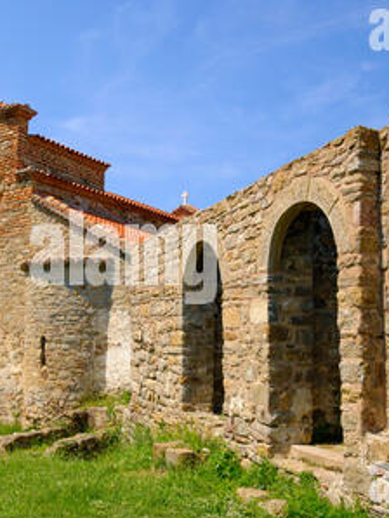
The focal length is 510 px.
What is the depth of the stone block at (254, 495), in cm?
464.8
